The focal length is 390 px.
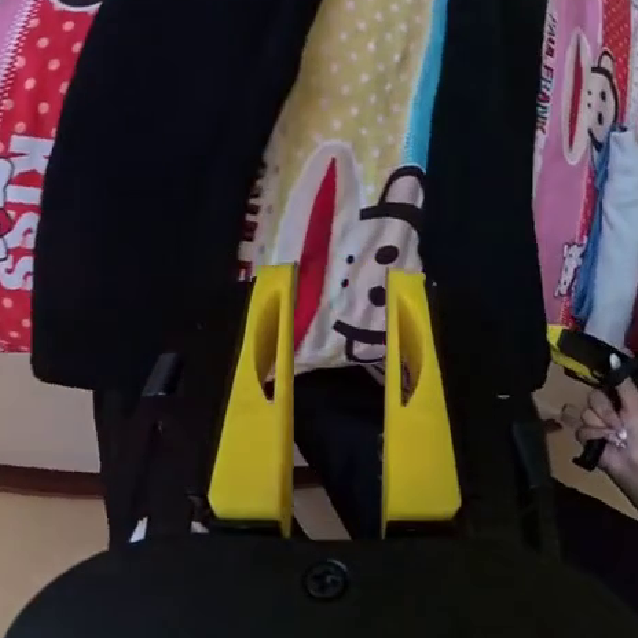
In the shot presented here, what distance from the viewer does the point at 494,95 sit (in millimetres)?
313

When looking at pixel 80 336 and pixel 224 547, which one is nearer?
pixel 224 547

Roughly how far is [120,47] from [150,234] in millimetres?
123

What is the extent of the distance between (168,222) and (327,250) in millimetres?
122

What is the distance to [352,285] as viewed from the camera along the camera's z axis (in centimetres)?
31.4

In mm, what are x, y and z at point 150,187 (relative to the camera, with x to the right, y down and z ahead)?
(-108, -81, 223)

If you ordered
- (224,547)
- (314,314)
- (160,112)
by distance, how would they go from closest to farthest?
(224,547), (160,112), (314,314)

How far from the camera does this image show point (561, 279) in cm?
43.9

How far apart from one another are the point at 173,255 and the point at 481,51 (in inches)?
13.21

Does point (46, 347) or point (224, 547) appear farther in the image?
point (46, 347)

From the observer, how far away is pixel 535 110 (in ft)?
1.152

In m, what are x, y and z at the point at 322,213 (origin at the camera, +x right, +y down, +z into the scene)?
(0.002, -0.080, 0.286)

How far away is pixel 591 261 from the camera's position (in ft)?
1.502

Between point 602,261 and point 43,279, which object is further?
point 602,261

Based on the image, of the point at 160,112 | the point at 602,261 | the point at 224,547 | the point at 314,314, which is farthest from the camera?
the point at 602,261

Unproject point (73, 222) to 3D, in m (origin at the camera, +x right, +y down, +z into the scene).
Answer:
(-0.155, -0.057, 0.210)

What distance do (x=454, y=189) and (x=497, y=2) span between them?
21.2 cm

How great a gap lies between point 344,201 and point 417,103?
0.115 meters

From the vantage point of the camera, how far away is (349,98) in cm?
26.9

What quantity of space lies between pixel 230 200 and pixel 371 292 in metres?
0.141

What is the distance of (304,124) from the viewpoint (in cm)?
26.1

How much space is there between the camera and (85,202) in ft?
0.688

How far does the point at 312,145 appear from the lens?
26.8cm
